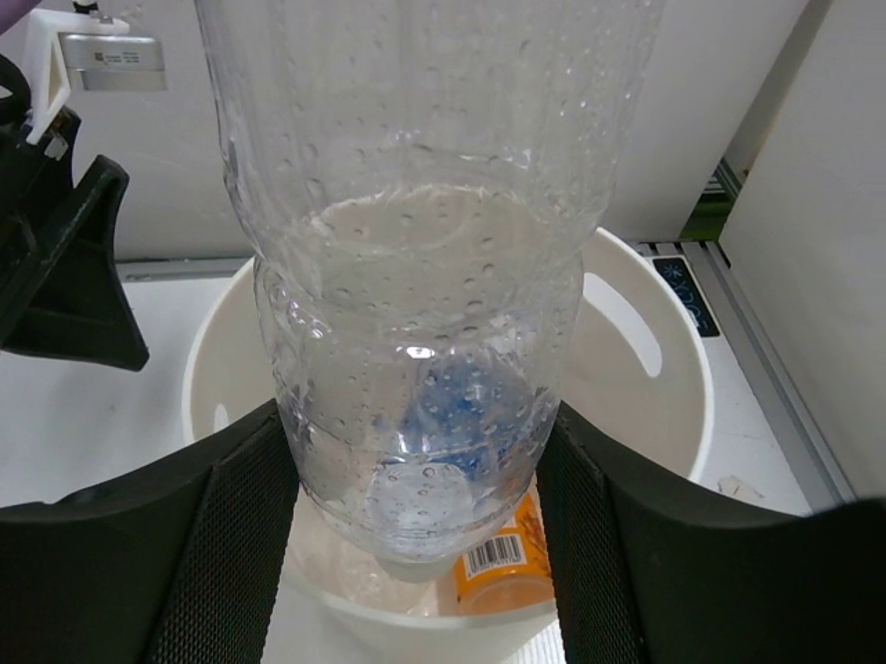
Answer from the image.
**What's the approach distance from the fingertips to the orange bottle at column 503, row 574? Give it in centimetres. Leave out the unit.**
1.0

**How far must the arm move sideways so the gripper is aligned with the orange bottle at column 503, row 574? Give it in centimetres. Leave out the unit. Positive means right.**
4.0

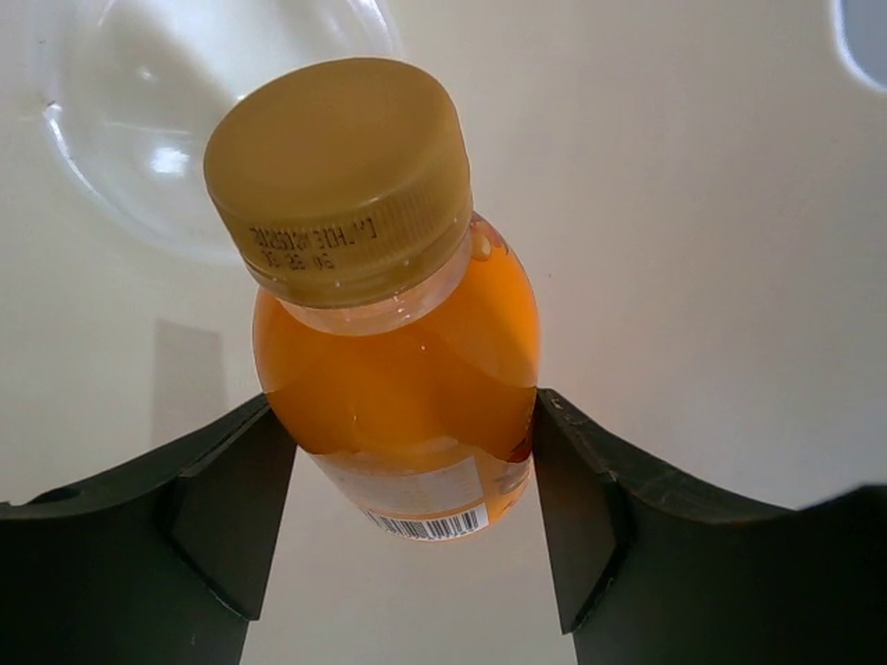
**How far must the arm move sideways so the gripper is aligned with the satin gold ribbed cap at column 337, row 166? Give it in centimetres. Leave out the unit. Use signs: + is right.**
-0.9

